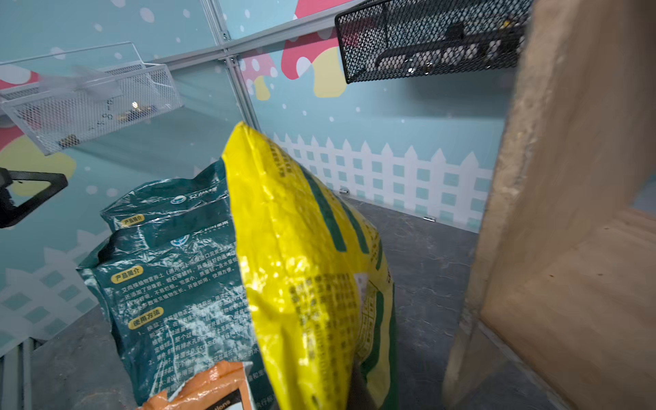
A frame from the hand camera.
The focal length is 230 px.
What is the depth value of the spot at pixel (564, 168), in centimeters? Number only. 12.2
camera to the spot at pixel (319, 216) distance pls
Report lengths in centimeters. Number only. 7.5
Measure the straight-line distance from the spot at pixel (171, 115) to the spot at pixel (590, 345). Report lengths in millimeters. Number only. 837
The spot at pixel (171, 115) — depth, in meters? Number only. 0.645
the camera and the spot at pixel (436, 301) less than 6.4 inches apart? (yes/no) no
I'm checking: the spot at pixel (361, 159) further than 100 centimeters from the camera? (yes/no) no
